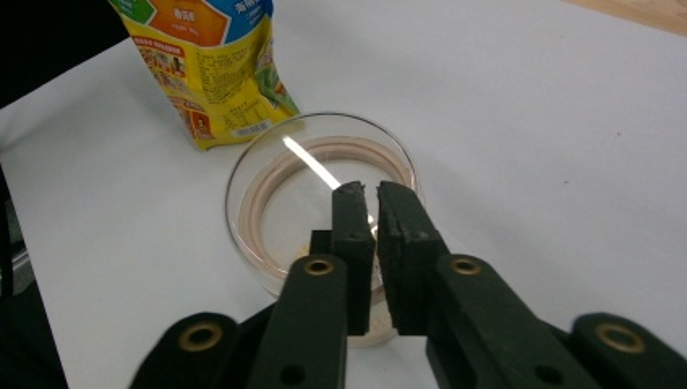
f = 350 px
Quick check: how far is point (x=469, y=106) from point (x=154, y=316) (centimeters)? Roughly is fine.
28 centimeters
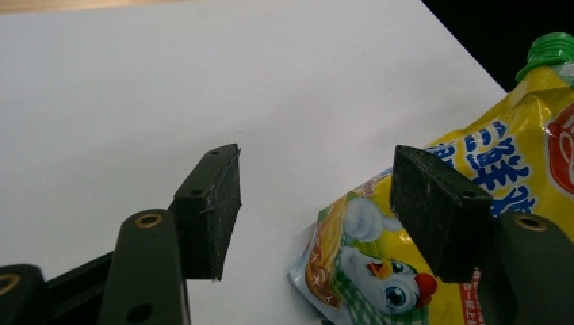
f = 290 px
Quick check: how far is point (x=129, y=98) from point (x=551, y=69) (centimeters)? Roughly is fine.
26 centimeters
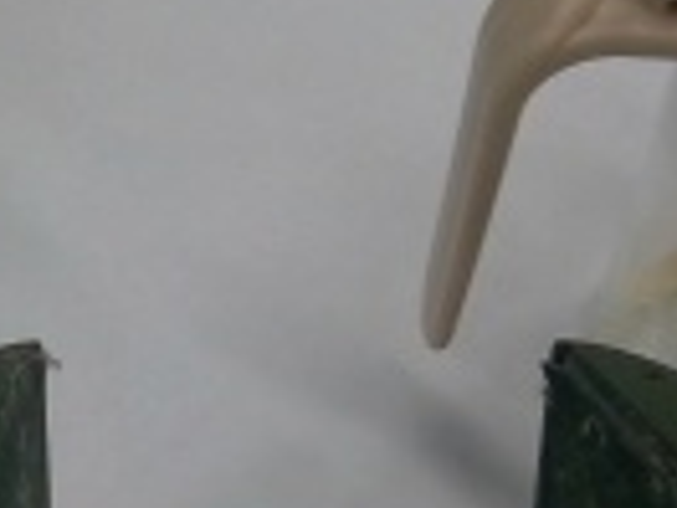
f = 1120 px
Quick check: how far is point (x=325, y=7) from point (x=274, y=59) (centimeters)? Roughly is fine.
2 centimeters
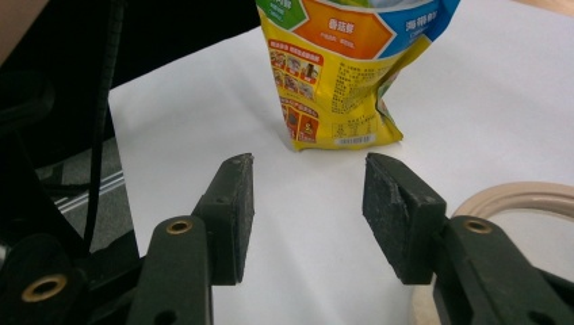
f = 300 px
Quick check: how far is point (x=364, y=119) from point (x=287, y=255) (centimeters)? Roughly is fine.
12 centimeters
